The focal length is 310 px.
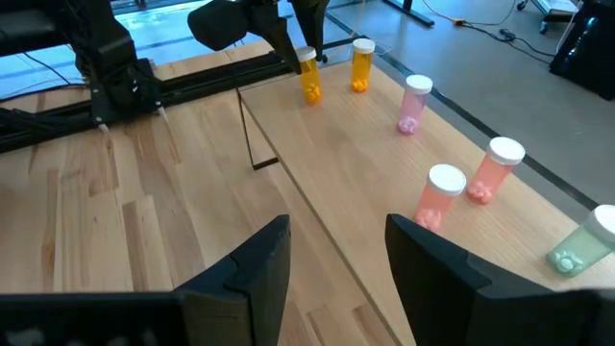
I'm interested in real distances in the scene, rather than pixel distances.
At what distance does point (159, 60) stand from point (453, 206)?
270.2 cm

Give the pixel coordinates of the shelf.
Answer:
(385, 183)

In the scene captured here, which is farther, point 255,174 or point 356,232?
point 255,174

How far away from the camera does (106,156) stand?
0.538 meters

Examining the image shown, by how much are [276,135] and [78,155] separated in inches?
16.33

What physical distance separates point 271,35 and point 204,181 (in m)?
0.269

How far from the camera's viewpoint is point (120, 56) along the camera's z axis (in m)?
0.531

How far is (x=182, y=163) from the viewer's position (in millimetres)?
526

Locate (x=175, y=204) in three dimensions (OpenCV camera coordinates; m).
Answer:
(-0.209, 0.048, 0.469)

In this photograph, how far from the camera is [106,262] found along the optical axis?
0.404 m

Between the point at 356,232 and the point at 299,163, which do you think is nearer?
the point at 356,232

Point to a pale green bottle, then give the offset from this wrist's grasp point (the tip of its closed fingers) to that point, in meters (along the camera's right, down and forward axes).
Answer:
(583, 243), offset (0.182, 0.032, 0.110)

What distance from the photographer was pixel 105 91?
2.004ft

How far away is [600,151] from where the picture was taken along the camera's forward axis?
1.724m

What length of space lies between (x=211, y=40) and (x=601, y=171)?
208.5 centimetres

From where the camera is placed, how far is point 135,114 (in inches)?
23.41

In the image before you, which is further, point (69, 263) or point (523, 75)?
point (523, 75)

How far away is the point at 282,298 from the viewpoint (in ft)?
0.289

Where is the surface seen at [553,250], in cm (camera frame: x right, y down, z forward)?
(19.1, 6.2, 24.4)
